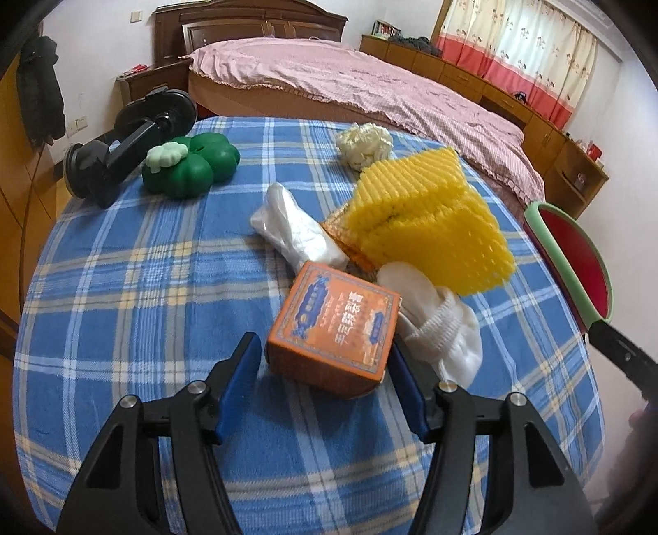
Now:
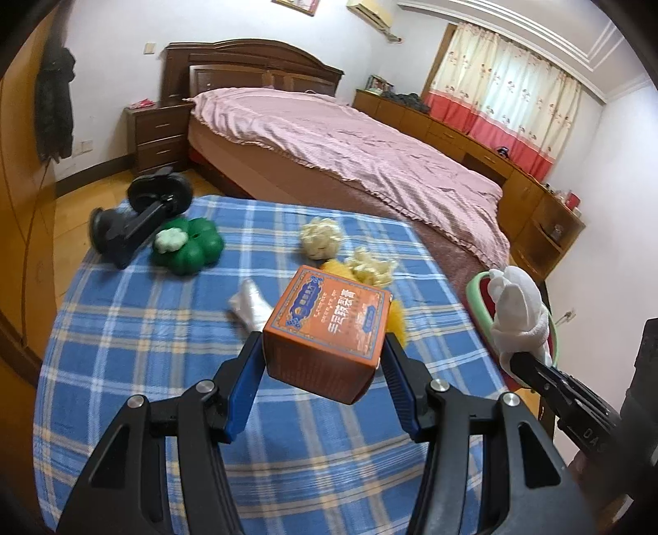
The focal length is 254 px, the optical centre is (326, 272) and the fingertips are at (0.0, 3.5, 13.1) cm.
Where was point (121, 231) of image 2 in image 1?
[100, 158]
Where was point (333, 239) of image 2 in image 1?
[384, 142]
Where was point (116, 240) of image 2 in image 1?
[93, 170]
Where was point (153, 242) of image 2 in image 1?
[143, 165]
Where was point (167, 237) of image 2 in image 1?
[161, 151]
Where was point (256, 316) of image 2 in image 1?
[295, 233]
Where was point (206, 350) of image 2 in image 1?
[218, 296]
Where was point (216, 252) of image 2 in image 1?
[229, 165]
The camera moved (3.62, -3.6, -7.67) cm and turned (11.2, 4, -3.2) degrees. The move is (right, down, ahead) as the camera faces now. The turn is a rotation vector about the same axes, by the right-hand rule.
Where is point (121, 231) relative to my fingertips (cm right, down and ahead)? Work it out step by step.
In image 1: (100, 158)
Lens distortion: too large to triangulate
Depth ≈ 21.7 cm
Right of the camera ≈ -23.6 cm
Down from the camera ≈ -4.7 cm
Offset = (right, down, depth) - fingertips = (-23.6, -4.7, 21.7) - (0.0, 3.5, 13.1) = (-23.6, -8.2, 8.6) cm
Would the fingertips close on that exact spot? no
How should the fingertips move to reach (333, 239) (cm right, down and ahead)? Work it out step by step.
In image 1: (384, 142)
Lens distortion: too large to triangulate
Depth ≈ 31.9 cm
Right of the camera = (x - centre x) × depth / focal length = (333 - 326) × 31.9 / 254 = 0.9 cm
Down from the camera = (y - centre y) × depth / focal length = (239 - 272) × 31.9 / 254 = -4.1 cm
Offset = (right, down, depth) - fingertips = (0.9, -4.1, 31.9) - (0.0, 3.5, 13.1) = (0.9, -7.6, 18.8) cm
Would the fingertips close on that exact spot? no
